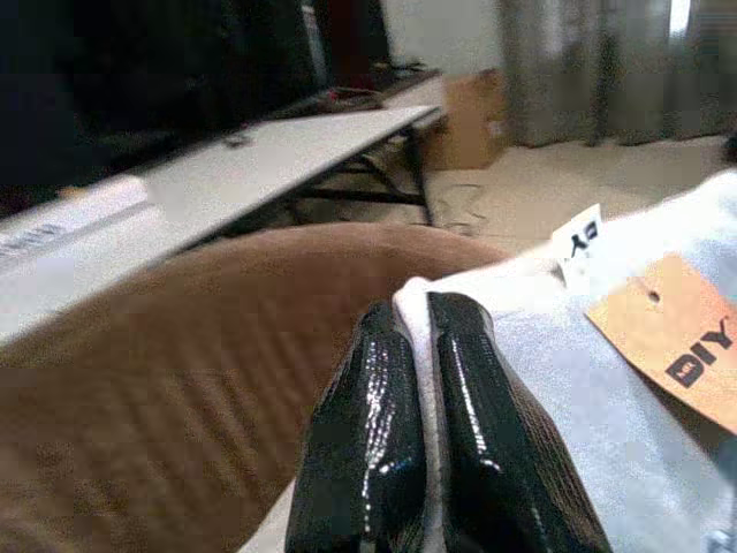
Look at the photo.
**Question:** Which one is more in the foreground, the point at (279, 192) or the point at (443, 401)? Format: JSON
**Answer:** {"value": "point at (443, 401)"}

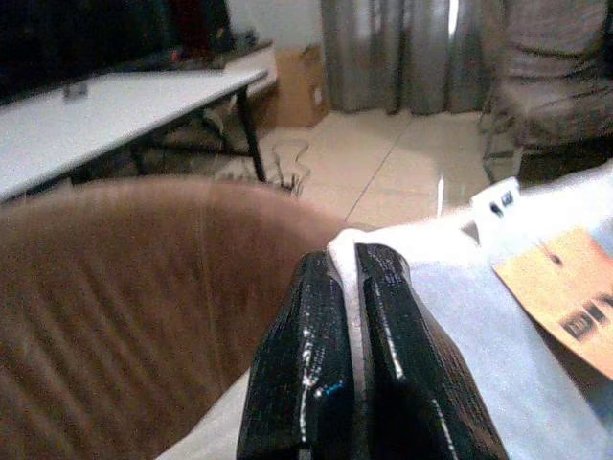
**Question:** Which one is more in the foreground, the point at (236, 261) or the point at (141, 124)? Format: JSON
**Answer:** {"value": "point at (236, 261)"}

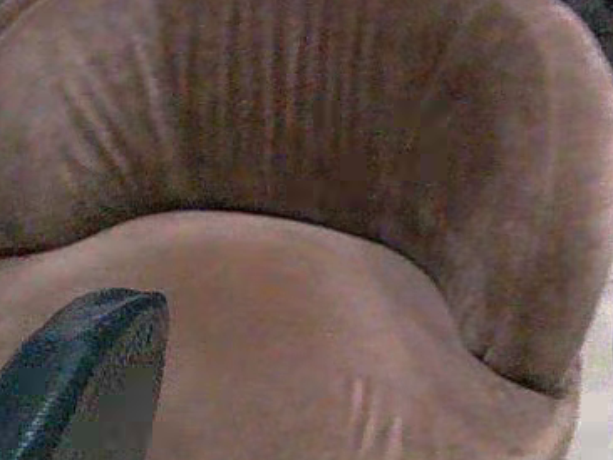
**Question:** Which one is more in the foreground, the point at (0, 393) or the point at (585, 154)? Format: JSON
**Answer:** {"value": "point at (0, 393)"}

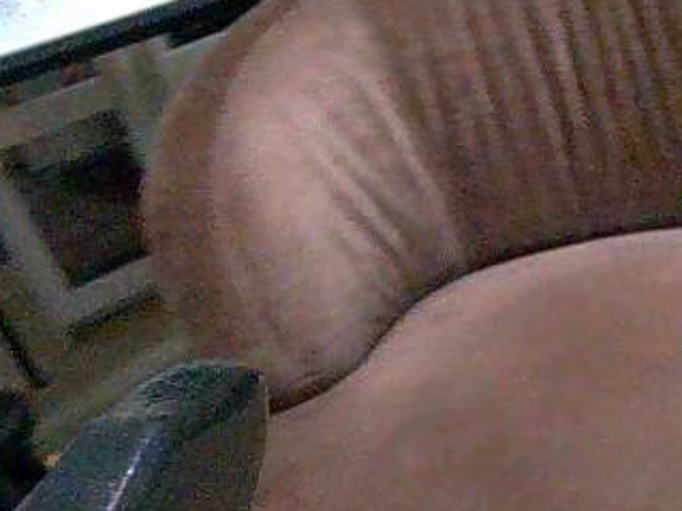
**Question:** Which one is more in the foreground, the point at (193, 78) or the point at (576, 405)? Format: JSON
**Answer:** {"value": "point at (576, 405)"}

